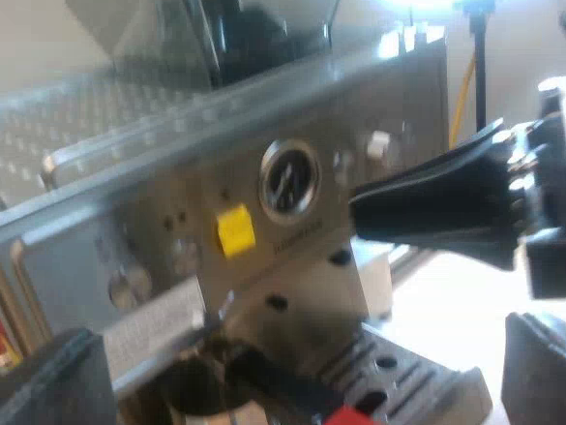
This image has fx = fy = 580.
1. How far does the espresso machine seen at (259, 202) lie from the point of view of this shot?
31cm
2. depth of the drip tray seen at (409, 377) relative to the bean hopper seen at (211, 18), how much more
13cm
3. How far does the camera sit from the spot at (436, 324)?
63cm
